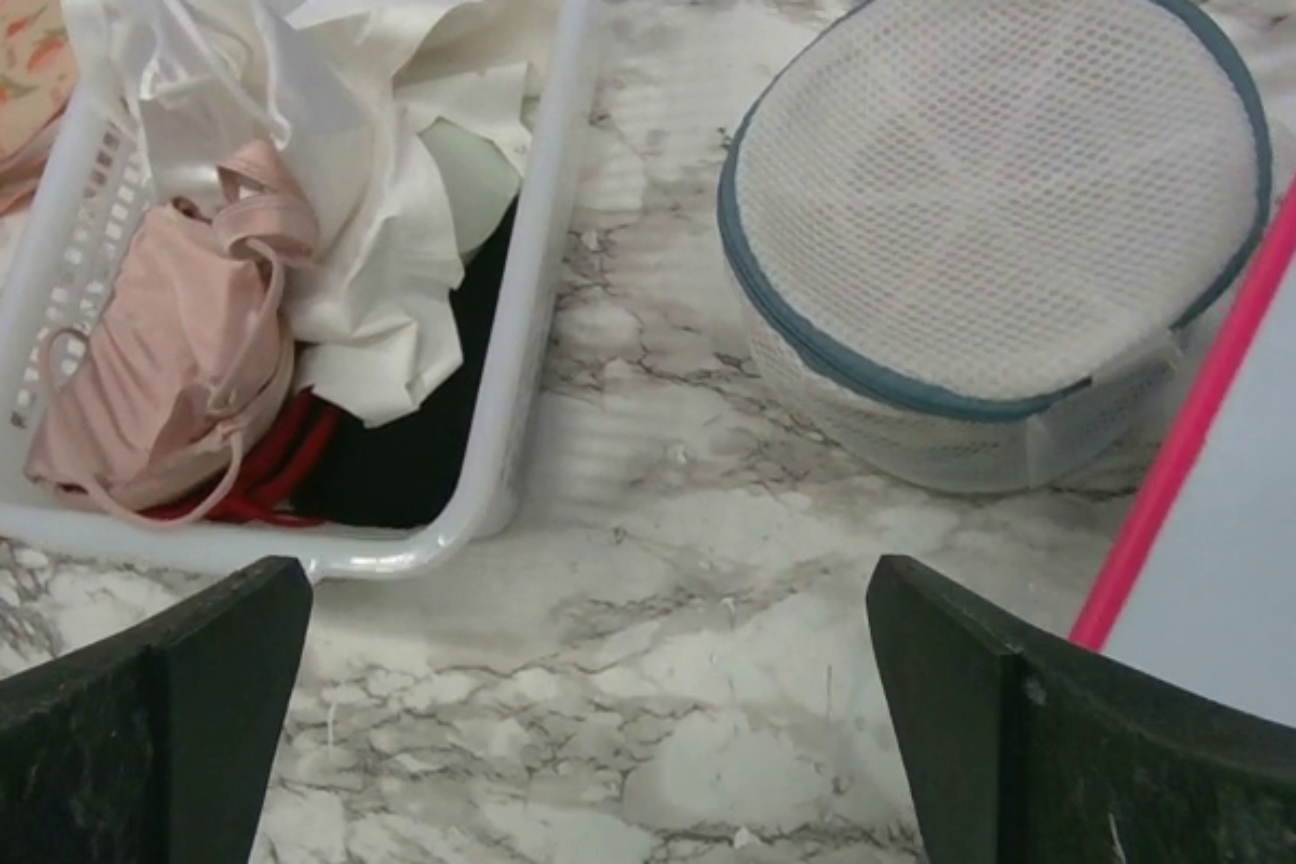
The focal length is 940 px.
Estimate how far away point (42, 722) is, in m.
0.081
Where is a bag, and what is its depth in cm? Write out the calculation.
Position in the image: (169, 439)
Edge pixels: (80, 505), (287, 173)
Span in the image = √((287 - 80)² + (505 - 173)²) = 391 px
Physical span ≈ 16.1 cm
Depth = focal length × physical span / span in the image = 940 × 16.1 / 391 = 38.7 cm
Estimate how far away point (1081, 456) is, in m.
0.337
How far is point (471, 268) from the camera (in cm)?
45.6
